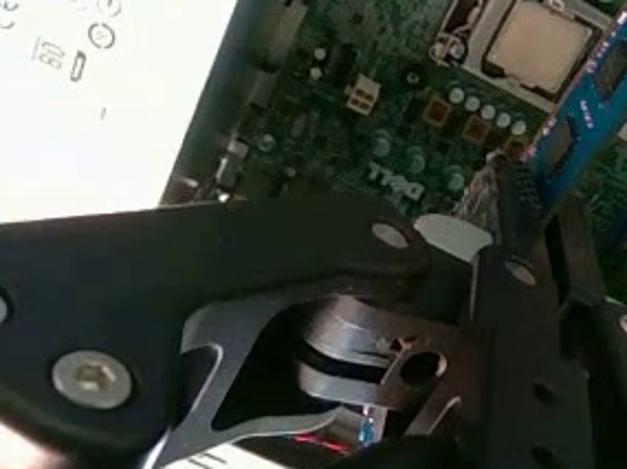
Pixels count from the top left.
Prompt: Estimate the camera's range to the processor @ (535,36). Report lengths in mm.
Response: 339

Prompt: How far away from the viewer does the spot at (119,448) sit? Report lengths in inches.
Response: 2.9

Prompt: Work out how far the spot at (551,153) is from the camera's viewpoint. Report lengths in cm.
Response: 15.9

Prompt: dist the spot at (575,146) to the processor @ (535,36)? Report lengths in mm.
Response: 200

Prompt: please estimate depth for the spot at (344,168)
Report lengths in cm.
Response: 38.7

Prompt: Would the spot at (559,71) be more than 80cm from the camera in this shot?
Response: No

